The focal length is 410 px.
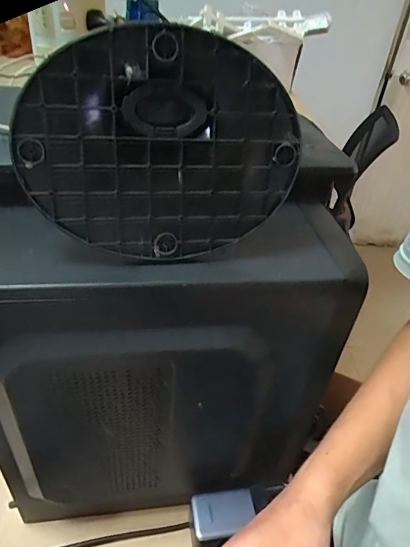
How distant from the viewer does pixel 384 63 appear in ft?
5.855

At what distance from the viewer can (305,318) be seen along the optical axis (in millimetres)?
377

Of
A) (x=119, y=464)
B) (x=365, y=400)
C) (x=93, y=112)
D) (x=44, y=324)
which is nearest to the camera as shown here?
(x=93, y=112)

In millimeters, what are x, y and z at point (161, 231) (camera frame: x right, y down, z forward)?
(-36, -34, 336)

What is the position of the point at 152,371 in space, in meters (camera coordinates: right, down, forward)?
(-0.049, 0.090, 0.380)

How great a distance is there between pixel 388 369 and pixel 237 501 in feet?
0.815

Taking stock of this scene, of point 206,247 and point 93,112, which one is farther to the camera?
point 206,247

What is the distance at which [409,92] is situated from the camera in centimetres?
184.3

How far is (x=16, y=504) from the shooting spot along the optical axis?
525 mm

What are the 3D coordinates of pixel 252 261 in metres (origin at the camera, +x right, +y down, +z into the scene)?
(0.041, -0.010, 0.358)

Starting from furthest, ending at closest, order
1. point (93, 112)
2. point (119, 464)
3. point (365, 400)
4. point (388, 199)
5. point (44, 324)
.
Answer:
1. point (388, 199)
2. point (119, 464)
3. point (365, 400)
4. point (44, 324)
5. point (93, 112)

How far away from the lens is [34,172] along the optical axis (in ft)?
1.006

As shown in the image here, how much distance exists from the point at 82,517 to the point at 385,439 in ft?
1.400

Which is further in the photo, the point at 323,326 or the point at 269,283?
the point at 323,326

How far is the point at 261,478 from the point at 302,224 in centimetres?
36.1

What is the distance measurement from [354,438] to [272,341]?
10.5 centimetres

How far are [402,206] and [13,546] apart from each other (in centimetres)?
212.8

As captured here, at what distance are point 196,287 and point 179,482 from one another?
12.60 inches

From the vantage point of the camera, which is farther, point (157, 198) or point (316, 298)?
point (316, 298)

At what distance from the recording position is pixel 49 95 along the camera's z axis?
286 millimetres

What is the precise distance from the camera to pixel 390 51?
178.0cm

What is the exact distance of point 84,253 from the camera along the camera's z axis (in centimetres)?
33.5

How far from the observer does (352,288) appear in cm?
36.9
